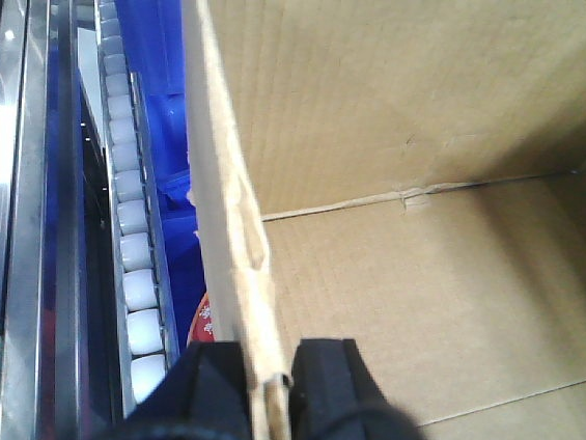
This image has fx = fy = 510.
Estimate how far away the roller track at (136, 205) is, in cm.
44.5
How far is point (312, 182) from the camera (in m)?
0.331
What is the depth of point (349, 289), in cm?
33.0
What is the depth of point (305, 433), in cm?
8.2
